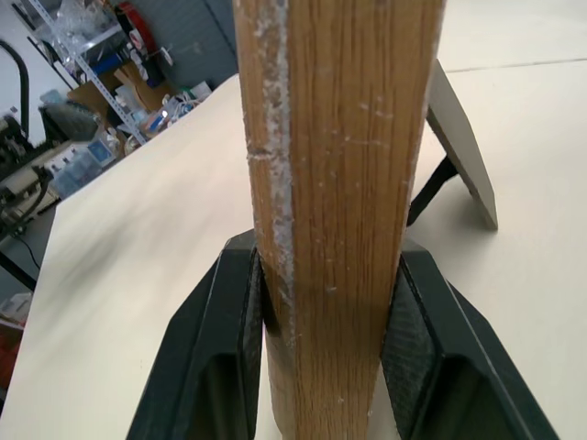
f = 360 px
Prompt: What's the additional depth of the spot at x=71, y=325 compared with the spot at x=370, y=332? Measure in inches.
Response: 8.7 inches

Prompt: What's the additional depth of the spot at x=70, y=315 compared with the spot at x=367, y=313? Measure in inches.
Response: 9.4 inches

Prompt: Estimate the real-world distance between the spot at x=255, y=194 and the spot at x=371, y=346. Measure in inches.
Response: 1.6 inches

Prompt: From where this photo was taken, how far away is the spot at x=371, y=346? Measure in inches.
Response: 3.1 inches

